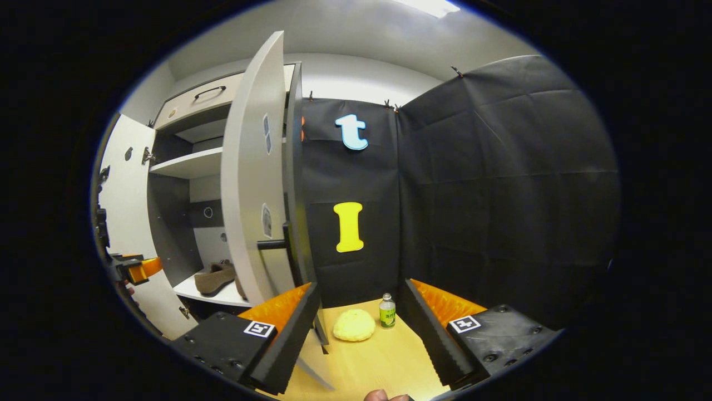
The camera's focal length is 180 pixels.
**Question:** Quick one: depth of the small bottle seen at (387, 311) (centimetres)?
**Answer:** 57.5 cm

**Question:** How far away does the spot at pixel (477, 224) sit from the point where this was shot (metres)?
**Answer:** 0.647 m

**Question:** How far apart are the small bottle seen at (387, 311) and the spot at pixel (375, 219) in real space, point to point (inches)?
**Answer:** 25.3 in

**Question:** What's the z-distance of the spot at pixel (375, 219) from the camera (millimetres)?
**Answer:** 1098 mm

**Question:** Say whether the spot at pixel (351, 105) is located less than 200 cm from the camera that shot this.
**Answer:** yes

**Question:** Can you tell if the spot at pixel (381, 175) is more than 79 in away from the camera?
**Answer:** no

